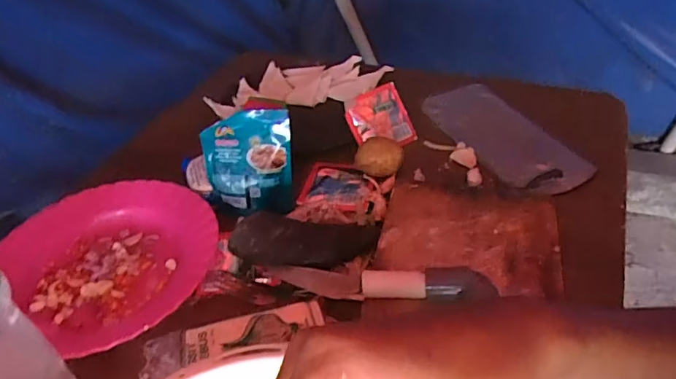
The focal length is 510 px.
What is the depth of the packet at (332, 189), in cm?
58.4
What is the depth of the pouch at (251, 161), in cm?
52.7
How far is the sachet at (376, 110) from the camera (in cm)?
63.2
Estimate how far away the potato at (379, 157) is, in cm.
59.0
